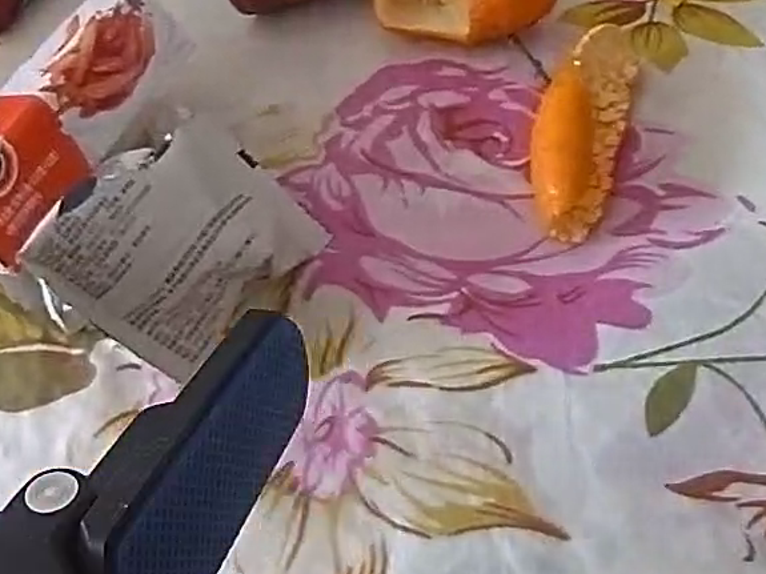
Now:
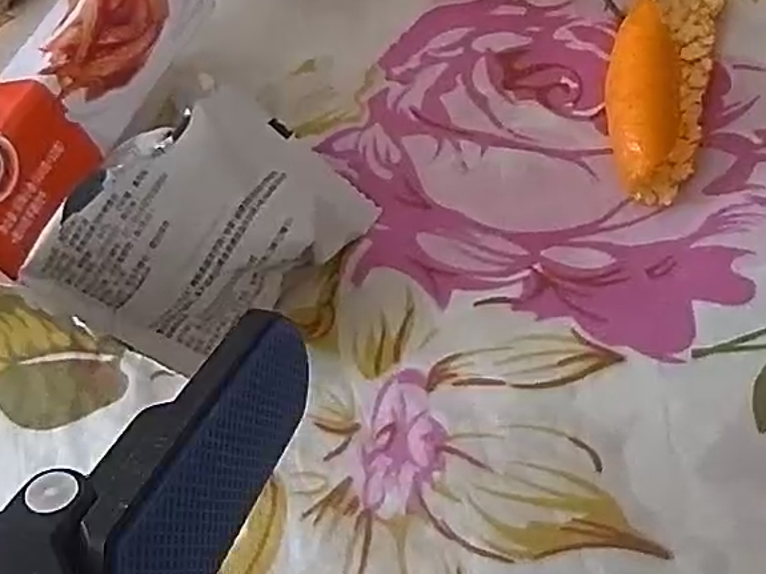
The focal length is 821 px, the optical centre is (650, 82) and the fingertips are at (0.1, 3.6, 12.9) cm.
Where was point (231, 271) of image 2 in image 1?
[199, 274]
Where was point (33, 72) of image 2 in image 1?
[34, 89]
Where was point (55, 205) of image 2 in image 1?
[49, 205]
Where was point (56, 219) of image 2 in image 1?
[51, 215]
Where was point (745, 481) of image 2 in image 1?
[636, 477]
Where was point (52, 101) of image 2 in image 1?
[50, 115]
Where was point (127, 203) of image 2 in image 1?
[115, 206]
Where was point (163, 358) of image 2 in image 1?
[136, 349]
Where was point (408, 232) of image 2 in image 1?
[353, 255]
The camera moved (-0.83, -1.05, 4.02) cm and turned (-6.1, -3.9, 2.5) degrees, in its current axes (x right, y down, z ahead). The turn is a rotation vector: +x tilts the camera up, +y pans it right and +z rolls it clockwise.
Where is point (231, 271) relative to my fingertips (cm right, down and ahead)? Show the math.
Match in image 1: (199, 274)
Lens distortion: too large to triangulate
Estimated depth ≈ 20.0 cm
Right of the camera ≈ -11.5 cm
Down from the camera ≈ 5.2 cm
From the fingertips = (right, down, depth) - fingertips = (-11.5, 5.2, 20.0) - (0.1, 3.6, 12.9) = (-11.6, 1.6, 7.1) cm
Between the fingers? no
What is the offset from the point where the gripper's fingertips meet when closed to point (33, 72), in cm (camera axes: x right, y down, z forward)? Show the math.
Match in image 1: (34, 89)
Lens distortion: too large to triangulate
Estimated depth ≈ 20.4 cm
Right of the camera ≈ -19.3 cm
Down from the camera ≈ -0.3 cm
From the fingertips = (right, down, depth) - fingertips = (-19.3, -0.3, 20.4) - (0.1, 3.6, 12.9) = (-19.4, -3.9, 7.5) cm
Between the fingers? no
